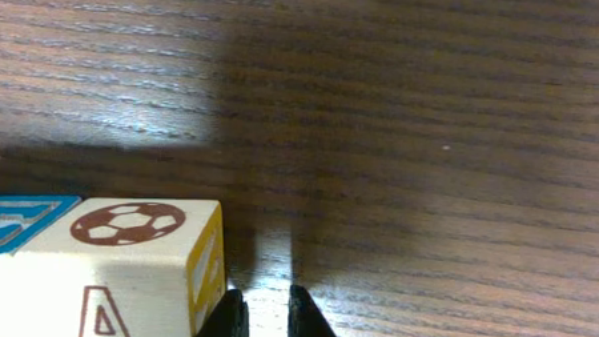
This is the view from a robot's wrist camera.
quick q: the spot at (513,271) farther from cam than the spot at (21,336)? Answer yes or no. yes
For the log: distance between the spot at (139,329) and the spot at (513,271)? Looks like 8.3cm.
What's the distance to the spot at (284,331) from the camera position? Its depth is about 10.7cm.
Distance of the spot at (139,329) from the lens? The camera is 7.1cm from the spot at (139,329).
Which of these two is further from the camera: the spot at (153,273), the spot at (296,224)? I'd go with the spot at (296,224).
